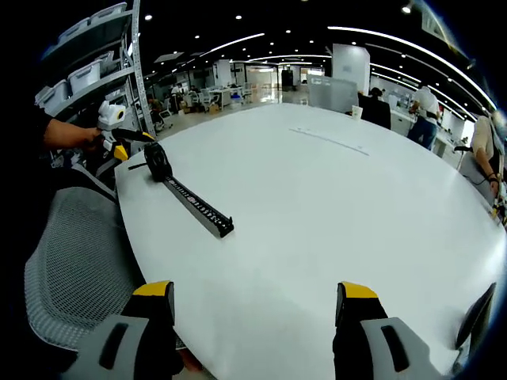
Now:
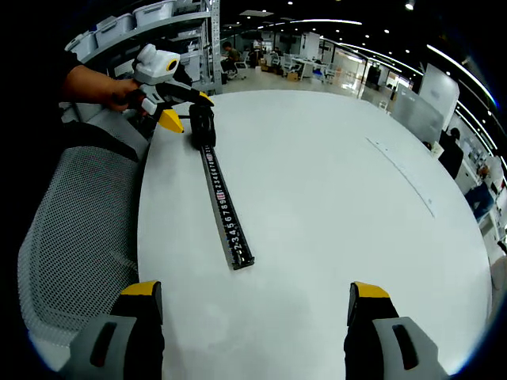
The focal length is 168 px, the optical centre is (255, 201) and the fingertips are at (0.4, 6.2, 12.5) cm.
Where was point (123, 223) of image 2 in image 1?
[114, 246]
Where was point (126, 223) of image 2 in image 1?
[117, 246]
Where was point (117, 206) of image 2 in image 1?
[106, 233]
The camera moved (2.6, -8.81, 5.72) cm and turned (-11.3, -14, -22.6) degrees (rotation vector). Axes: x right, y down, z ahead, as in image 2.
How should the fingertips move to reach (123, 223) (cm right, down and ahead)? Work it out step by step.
Same point in image 1: (114, 246)
Lens distortion: too large to triangulate
Depth: about 20.8 cm
Right of the camera: about -21.3 cm
Down from the camera: about 3.6 cm
Offset = (right, down, depth) - fingertips = (-21.3, 3.6, 20.8) - (0.4, 6.2, 12.5) = (-21.7, -2.6, 8.3) cm
Between the fingers? no
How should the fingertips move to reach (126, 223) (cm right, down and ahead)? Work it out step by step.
Same point in image 1: (117, 246)
Lens distortion: too large to triangulate
Depth: about 21.5 cm
Right of the camera: about -21.1 cm
Down from the camera: about 3.6 cm
Offset = (right, down, depth) - fingertips = (-21.1, 3.6, 21.5) - (0.4, 6.2, 12.5) = (-21.5, -2.6, 9.0) cm
Between the fingers? no
